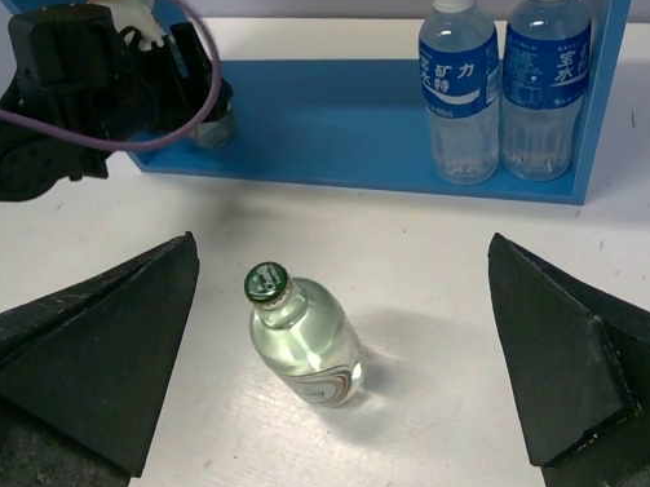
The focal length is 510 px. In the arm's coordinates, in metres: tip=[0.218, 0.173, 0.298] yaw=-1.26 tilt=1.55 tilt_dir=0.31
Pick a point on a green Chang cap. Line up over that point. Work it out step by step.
Green Chang cap: at (265, 283)
Going straight down, the gripper lands at: (444, 456)
Offset right in the image ≈ -0.080 m
Offset up in the image ≈ 0.062 m
Image right, in the arm's axes = (cos(yaw), sin(yaw)) = (cos(-1.26), sin(-1.26)) = (0.306, -0.952)
Image up, in the arm's axes = (-sin(yaw), cos(yaw)) = (0.952, 0.306)
Move = offset right · image right + offset up · image up = -0.080 · (0.306, -0.952) + 0.062 · (0.952, 0.306) = (0.035, 0.095) m
Target = tip + move = (0.218, 0.173) + (0.035, 0.095) = (0.253, 0.268) m
Length of the move = √(0.035² + 0.095²) = 0.101 m
Lined up before the move (within 0.02 m)? 0.101 ≥ 0.02, so no
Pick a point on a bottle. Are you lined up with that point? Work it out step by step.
Bottle: at (549, 25)
Going straight down, the gripper lands at: (444, 456)
Offset right in the image ≈ 0.119 m
Offset up in the image ≈ 0.242 m
Image right, in the arm's axes = (cos(yaw), sin(yaw)) = (cos(-1.26), sin(-1.26)) = (0.306, -0.952)
Image up, in the arm's axes = (-sin(yaw), cos(yaw)) = (0.952, 0.306)
Move = offset right · image right + offset up · image up = 0.119 · (0.306, -0.952) + 0.242 · (0.952, 0.306) = (0.267, -0.039) m
Target = tip + move = (0.218, 0.173) + (0.267, -0.039) = (0.485, 0.134) m
Length of the move = √(0.267² + (-0.039)²) = 0.270 m
Lined up (within 0.02 m)? 0.270 ≥ 0.02, so no
